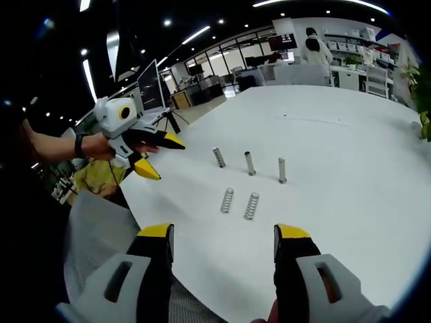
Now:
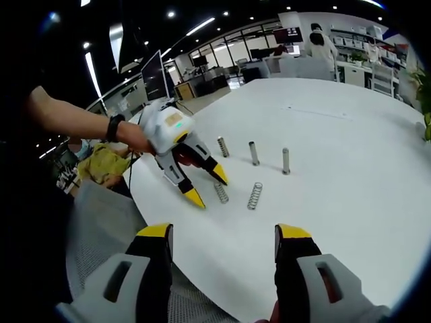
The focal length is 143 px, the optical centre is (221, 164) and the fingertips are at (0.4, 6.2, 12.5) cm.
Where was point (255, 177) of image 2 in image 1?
[251, 187]
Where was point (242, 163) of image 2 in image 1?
[239, 173]
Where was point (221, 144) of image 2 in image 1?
[217, 154]
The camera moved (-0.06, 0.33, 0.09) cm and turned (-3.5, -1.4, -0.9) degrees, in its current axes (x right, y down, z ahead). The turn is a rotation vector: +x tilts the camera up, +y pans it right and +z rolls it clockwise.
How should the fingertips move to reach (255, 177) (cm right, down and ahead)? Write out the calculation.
In image 1: (251, 187)
Lens distortion: small
Without the rotation = (251, 187) rotated by (3.5, 1.4, 0.9) degrees = (254, 179)
Shift in y = 179 - 177 = 2 px, too small to triangulate
Depth by eye ~ 29.1 cm
Right of the camera ~ 7.1 cm
Down from the camera ~ 2.7 cm
From the fingertips = (right, down, depth) - fingertips = (7.1, 2.7, 29.1) - (0.4, 6.2, 12.5) = (6.7, -3.5, 16.6) cm
Would the fingertips close on that exact spot? no
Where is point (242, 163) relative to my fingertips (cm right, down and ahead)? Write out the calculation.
In image 1: (239, 173)
Lens distortion: small
Without the rotation = (239, 173) rotated by (3.5, 1.4, 0.9) degrees = (242, 165)
Shift in y = 165 - 163 = 2 px, too small to triangulate
Depth by eye ~ 33.4 cm
Right of the camera ~ 5.0 cm
Down from the camera ~ -0.1 cm
From the fingertips = (right, down, depth) - fingertips = (5.0, -0.1, 33.4) - (0.4, 6.2, 12.5) = (4.6, -6.3, 20.9) cm
Would the fingertips close on that exact spot? no
